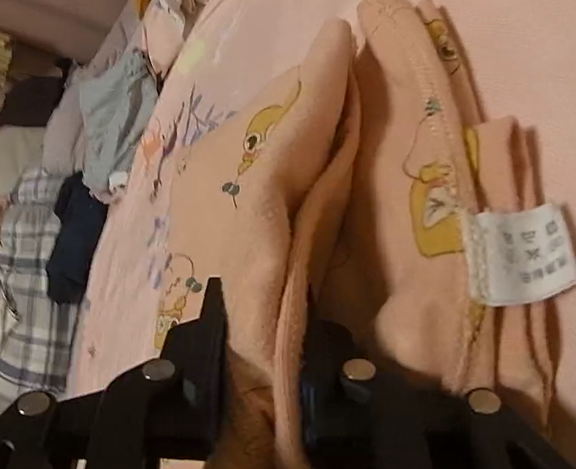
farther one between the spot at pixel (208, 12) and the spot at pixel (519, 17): the spot at pixel (208, 12)
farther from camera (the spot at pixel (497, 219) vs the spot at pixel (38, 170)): the spot at pixel (38, 170)
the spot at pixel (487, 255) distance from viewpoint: 8.5 centimeters
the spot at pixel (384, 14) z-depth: 12.3 centimeters
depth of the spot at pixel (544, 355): 7.5 centimeters
